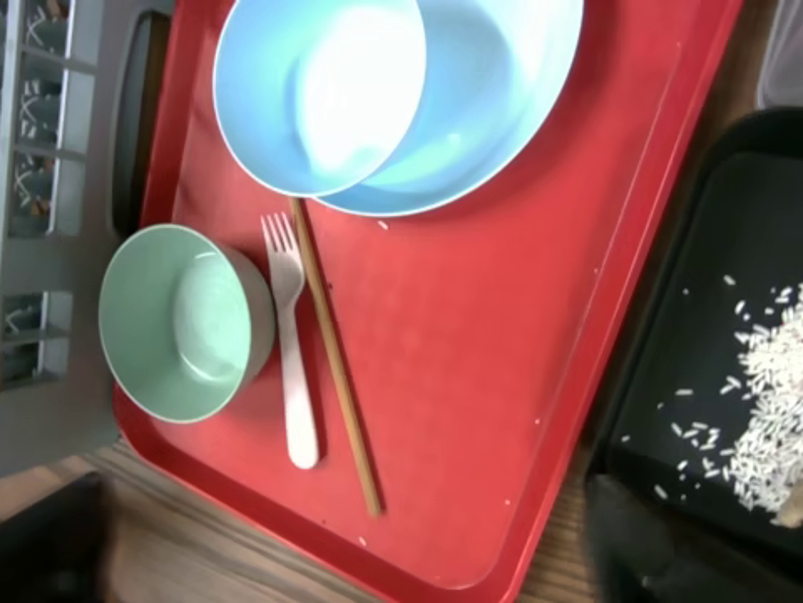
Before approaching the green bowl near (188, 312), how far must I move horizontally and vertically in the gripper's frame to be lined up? The in-plane displacement from the gripper axis to the green bowl near (188, 312) amounts to 0.112 m left and 0.092 m down.
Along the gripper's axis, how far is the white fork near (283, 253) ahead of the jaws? Around 0.245 m forward.
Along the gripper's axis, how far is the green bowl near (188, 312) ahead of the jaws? Around 0.264 m forward.
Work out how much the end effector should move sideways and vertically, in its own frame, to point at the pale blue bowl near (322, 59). The in-plane displacement from the gripper axis to the pale blue bowl near (322, 59) amounts to 0.017 m left and 0.068 m up.
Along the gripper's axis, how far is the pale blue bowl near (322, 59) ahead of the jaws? Around 0.270 m forward.
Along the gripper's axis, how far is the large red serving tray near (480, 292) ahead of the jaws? Around 0.196 m forward.
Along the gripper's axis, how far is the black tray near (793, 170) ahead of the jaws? Around 0.161 m forward.
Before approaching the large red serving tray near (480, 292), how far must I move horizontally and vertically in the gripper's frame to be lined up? Move the gripper 0.070 m right and 0.046 m down.
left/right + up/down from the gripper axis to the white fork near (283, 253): To line the gripper up with the white fork near (283, 253) in its own frame, it should move 0.041 m left and 0.042 m down.
